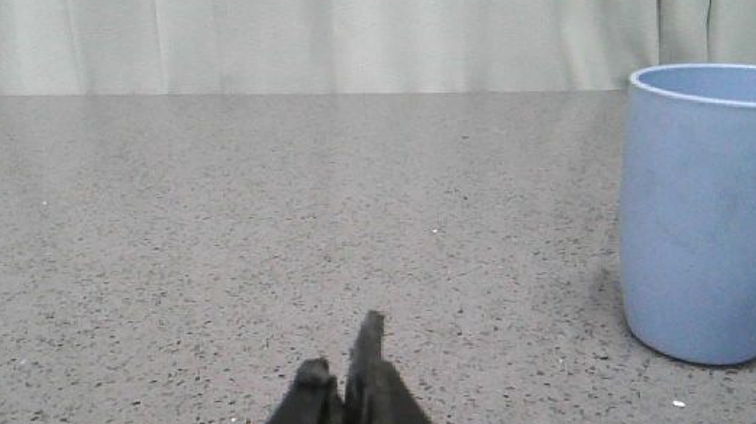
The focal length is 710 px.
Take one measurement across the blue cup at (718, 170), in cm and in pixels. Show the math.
Physical span ~ 12.1 cm
Opposite edges: (718, 64), (718, 363)
Apparent span = 363 - 64 = 299 px
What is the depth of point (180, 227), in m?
0.421
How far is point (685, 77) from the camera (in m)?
0.292
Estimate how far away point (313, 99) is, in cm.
74.5
